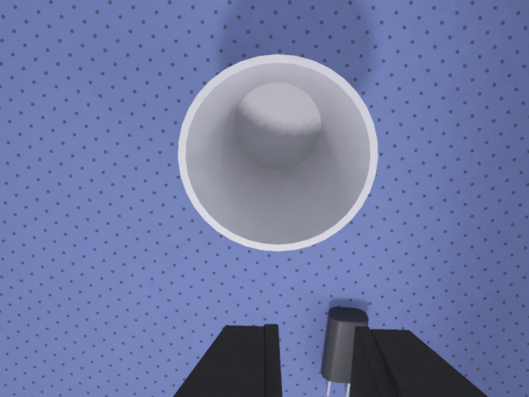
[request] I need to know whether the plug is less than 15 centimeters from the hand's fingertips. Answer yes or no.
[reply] No.
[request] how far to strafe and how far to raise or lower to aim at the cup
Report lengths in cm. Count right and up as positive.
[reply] (+0.0, +0.4)
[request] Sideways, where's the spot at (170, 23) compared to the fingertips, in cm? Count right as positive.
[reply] -6.0
